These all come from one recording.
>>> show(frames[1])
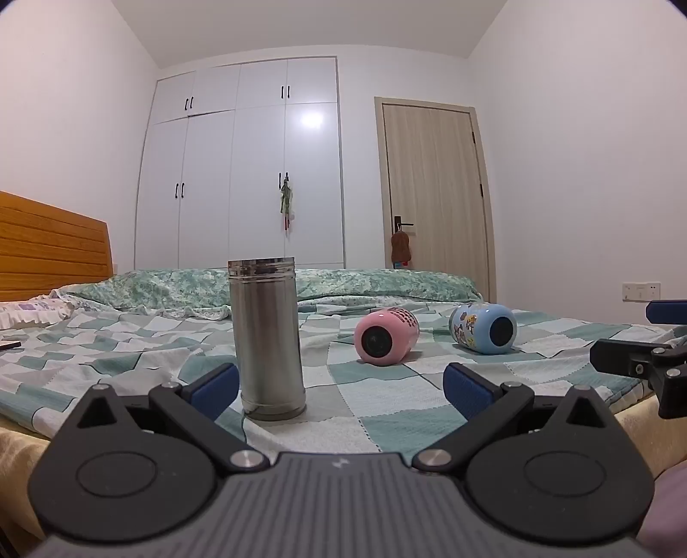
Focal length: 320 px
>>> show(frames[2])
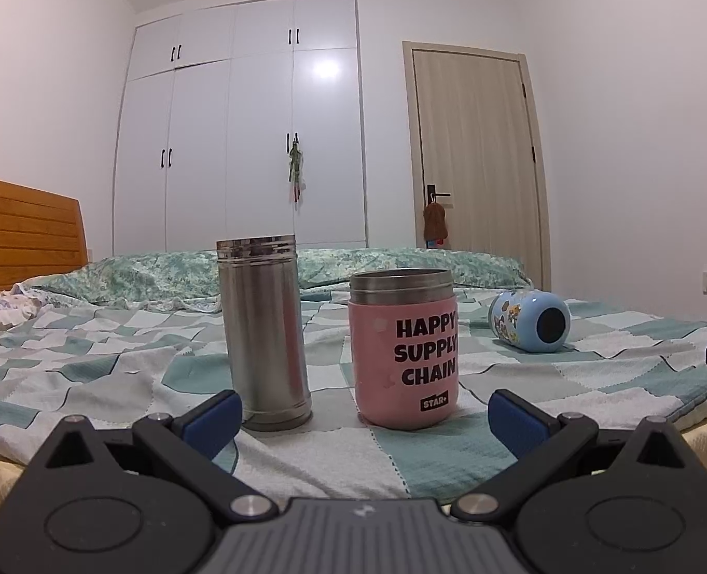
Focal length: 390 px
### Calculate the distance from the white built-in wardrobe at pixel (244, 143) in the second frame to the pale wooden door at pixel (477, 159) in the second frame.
About 151.1 cm apart.

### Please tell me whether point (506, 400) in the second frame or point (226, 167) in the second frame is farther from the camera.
Point (226, 167) in the second frame sits farther back.

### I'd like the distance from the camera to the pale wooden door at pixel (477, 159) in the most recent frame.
The depth is 235.7 cm.

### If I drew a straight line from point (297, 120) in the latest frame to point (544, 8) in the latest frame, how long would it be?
Approximately 194.5 cm.

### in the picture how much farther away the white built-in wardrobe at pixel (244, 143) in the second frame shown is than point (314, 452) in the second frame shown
It's 207.8 cm farther away.

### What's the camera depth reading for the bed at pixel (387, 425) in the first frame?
Approximately 24.0 cm.

